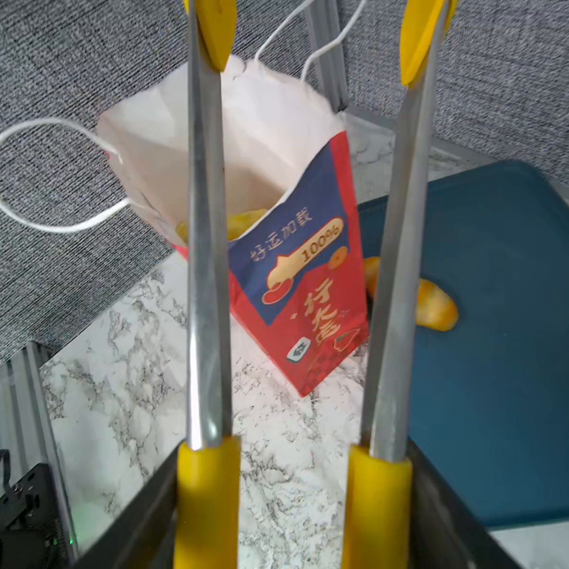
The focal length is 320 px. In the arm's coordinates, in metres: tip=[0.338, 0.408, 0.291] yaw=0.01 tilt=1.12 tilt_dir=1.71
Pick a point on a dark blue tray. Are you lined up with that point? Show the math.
Dark blue tray: at (517, 425)
Spot straight below the gripper: (369, 509)
Gap right in the image ≈ 0.148 m
Gap up in the image ≈ 0.061 m
Image right, in the arm's axes = (cos(yaw), sin(yaw)) = (cos(0.01), sin(0.01)) = (1.000, 0.010)
Image up, in the arm's axes = (-sin(yaw), cos(yaw)) = (-0.010, 1.000)
Move = gap right × image right + gap up × image up = 0.148 × (1.000, 0.010) + 0.061 × (-0.010, 1.000) = (0.147, 0.062) m
New position = tip + move = (0.338, 0.408) + (0.147, 0.062) = (0.485, 0.470) m
Distance to move = √(0.147² + 0.062²) = 0.160 m
Lined up (within 0.02 m)? 0.160 ≥ 0.02, so no
